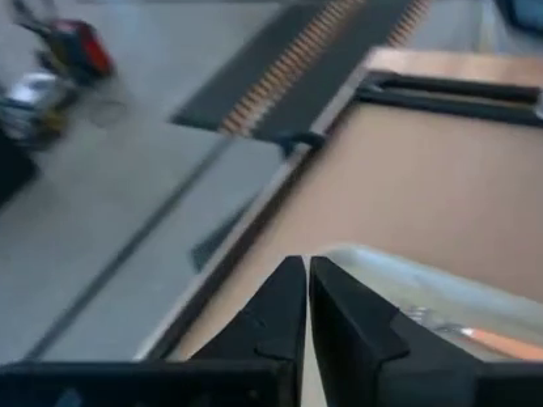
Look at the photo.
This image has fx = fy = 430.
how about the point at column 335, row 211, is it farther than 0.3 m from the camera
Write 1 for yes and 0 for no. 1
Does the point at column 145, row 233 or the point at column 338, row 16 sit farther from the camera? The point at column 338, row 16
Please estimate how far the fork at column 474, row 335 lies from the point at column 335, row 211. 0.25 m
What's the camera depth reading for the fork at column 474, row 335? 0.44 m
